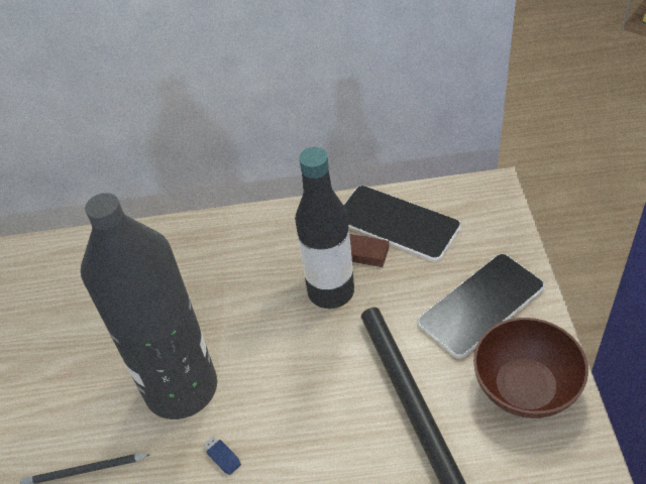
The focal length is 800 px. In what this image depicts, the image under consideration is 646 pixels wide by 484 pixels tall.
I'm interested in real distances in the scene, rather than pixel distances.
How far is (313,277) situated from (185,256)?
0.210 m

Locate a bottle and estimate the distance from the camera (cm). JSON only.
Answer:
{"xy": [146, 311], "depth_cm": 75.6}

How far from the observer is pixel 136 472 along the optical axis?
87.1 centimetres

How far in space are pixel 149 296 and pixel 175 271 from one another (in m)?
0.039

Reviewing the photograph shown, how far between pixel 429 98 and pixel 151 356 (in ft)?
1.877

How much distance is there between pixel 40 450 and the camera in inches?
35.39

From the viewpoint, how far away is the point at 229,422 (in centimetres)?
90.1

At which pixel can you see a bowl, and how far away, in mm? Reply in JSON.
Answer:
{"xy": [530, 367], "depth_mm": 908}

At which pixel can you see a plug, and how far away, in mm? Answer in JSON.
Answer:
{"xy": [222, 456], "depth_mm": 867}

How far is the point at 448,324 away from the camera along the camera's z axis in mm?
951

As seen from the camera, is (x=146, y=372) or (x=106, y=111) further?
(x=106, y=111)

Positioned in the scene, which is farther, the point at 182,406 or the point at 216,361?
the point at 216,361

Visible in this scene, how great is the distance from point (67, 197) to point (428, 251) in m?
0.569

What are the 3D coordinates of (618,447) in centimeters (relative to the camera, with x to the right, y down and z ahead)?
(31.1, 21.7, 84.2)

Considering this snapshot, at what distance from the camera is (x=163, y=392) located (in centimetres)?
86.3

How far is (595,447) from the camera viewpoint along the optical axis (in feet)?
2.770

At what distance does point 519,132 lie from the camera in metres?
2.257

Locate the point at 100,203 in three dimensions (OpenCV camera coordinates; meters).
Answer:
(-0.196, -0.034, 0.704)

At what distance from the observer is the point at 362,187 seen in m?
1.111
